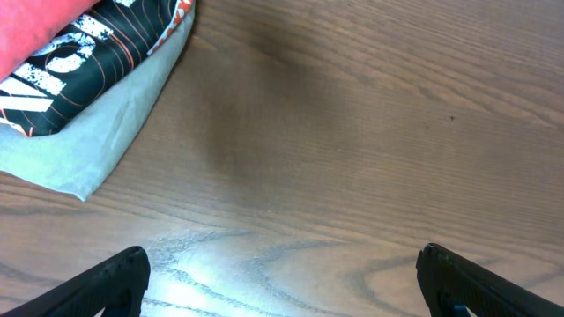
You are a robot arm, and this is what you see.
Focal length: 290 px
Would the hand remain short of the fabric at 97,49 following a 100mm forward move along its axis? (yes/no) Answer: yes
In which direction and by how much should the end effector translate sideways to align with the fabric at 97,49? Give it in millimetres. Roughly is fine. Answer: left 146mm
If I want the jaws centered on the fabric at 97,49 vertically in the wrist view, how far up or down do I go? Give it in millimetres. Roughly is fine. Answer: up 51mm
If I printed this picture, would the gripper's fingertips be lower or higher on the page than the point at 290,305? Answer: higher
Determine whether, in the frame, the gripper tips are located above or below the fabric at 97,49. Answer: below
